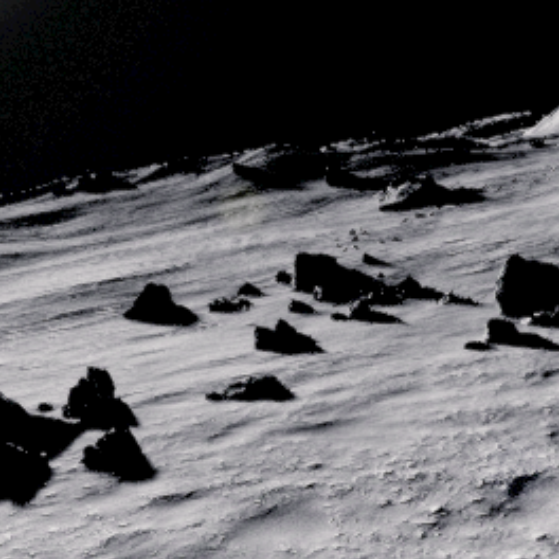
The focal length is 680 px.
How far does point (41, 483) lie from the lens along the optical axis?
7.71 m

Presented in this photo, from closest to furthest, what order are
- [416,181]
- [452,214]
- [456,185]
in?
[452,214]
[416,181]
[456,185]

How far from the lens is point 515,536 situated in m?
4.79

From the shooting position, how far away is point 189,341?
17549mm

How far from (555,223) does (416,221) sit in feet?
44.2

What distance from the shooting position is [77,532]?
6.16m

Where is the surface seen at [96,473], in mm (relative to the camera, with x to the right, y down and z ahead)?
(-2018, 2208, 7804)

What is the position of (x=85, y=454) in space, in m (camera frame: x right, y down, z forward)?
(-2.25, 2.10, 8.26)

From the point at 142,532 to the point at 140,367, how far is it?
933 centimetres

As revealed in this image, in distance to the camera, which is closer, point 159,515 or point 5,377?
point 159,515

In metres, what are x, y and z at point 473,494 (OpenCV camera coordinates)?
(1.71, 1.89, 5.66)

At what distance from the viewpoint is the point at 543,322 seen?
1295cm

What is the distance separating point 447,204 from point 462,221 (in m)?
14.8

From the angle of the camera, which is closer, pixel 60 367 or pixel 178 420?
pixel 178 420

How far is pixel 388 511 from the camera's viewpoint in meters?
5.59

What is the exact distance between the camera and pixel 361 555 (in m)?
4.89

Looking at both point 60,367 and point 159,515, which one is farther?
point 60,367

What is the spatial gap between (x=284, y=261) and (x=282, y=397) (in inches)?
901

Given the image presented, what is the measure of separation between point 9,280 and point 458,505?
45488 mm

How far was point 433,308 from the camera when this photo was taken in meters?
16.6

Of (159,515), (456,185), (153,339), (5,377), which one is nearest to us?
(159,515)

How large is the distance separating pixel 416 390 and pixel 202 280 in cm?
2256

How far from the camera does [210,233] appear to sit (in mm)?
60872
